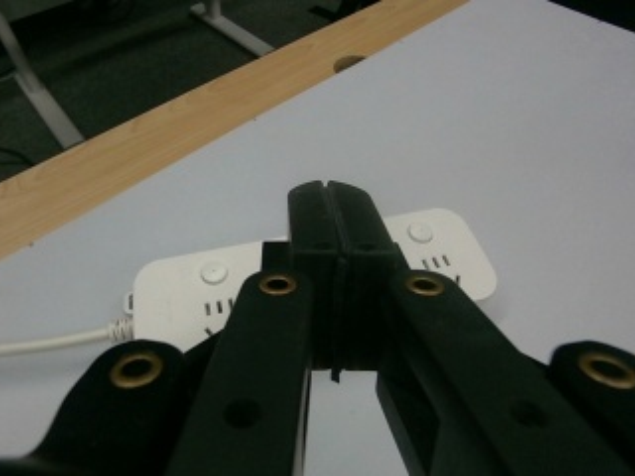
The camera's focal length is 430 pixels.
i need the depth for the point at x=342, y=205 Estimated at 10.5 cm.
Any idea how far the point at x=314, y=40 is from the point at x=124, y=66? Close to 134.3 cm.
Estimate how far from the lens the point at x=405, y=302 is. Approximately 7.5 cm.
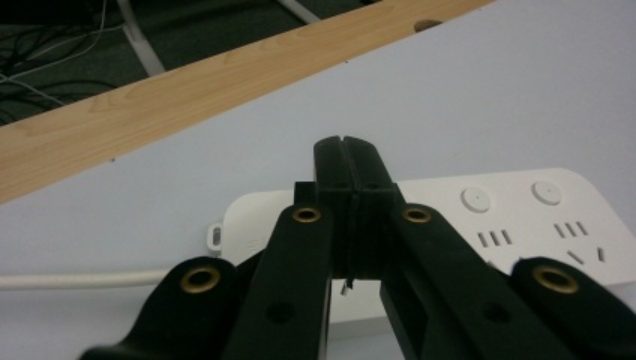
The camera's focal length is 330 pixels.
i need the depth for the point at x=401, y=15 Estimated at 38.6 cm.
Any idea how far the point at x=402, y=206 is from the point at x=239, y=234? Close to 9.6 cm.
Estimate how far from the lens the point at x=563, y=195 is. Approximately 17.9 cm.
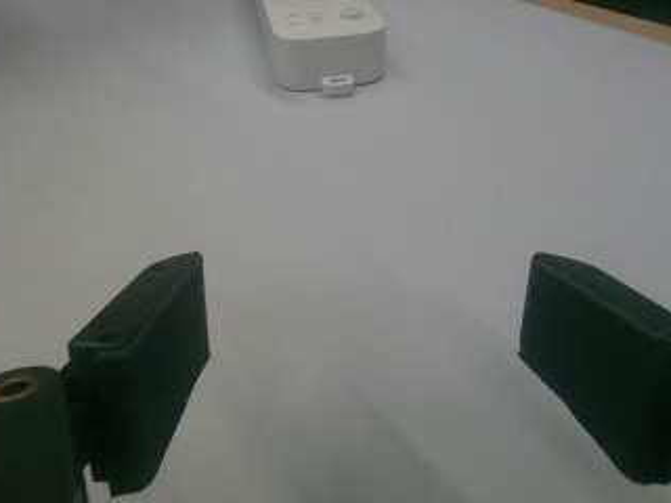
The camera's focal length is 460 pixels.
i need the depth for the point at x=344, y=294 Estimated at 16.8 cm.
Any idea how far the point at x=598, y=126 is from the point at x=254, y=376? Close to 22.6 cm.
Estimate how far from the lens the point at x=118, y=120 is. Approximately 24.9 cm.
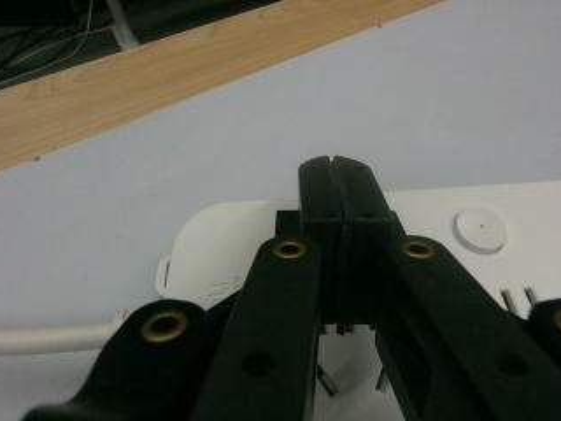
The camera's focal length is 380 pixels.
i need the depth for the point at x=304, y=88 Estimated at 20.3 cm.
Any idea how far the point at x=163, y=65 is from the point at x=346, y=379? Close to 23.7 cm.
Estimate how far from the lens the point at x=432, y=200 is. Approximately 11.6 cm.
